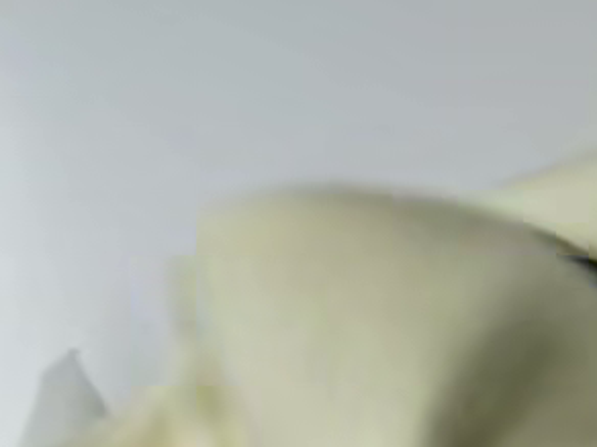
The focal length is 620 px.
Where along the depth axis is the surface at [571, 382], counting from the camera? Approx. 7.4 cm
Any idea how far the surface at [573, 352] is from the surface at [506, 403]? Approx. 1.0 cm
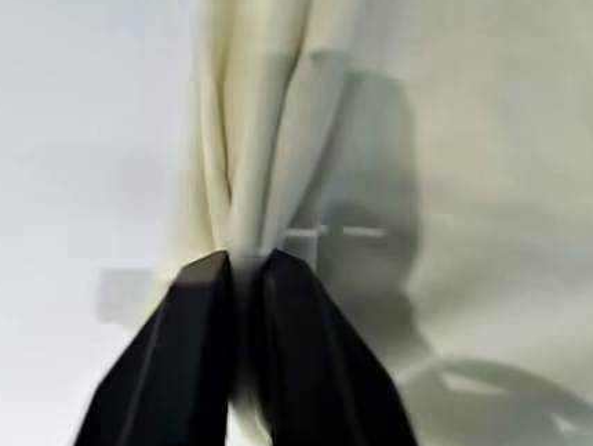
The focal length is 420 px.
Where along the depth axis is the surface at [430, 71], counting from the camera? Approx. 12.9 cm
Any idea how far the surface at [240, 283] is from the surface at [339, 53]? Approx. 7.1 cm
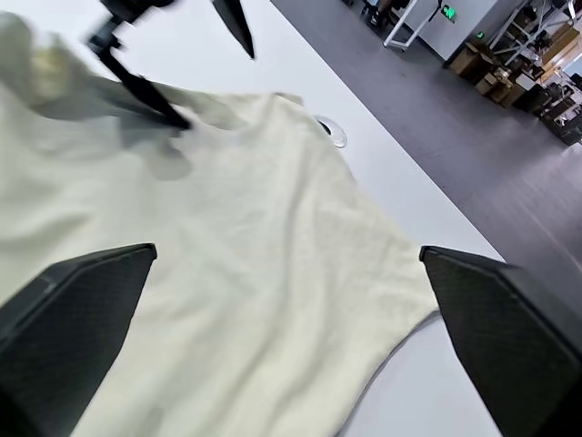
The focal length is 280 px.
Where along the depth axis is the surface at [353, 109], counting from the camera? Approx. 44.1 cm
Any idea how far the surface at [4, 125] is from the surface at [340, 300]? Approx. 26.9 cm
